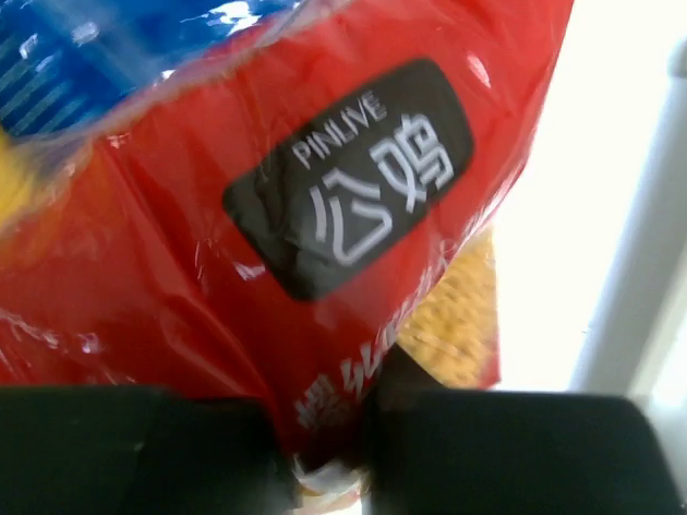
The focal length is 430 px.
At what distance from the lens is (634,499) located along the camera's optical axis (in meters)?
0.029

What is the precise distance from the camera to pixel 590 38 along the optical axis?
0.219m

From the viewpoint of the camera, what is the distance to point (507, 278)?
0.278 metres

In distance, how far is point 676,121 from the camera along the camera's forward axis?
0.891ft

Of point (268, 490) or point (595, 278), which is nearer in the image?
point (268, 490)

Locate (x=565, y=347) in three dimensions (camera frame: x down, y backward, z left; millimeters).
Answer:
(73, -343, -181)

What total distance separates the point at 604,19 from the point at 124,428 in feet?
0.907

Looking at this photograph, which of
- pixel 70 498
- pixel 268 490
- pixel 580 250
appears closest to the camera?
pixel 70 498

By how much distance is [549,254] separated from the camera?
0.931 feet

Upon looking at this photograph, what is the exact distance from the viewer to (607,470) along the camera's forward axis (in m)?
0.030

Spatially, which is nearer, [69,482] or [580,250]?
[69,482]

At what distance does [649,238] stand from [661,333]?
2.68 inches

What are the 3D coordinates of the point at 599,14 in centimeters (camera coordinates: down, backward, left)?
(-12.5, -21.5, -13.2)

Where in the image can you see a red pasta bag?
(354,214)

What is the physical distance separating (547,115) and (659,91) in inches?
3.52

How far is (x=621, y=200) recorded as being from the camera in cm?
28.8

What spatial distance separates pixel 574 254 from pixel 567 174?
0.218ft

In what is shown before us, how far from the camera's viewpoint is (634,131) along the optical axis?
26.4 cm
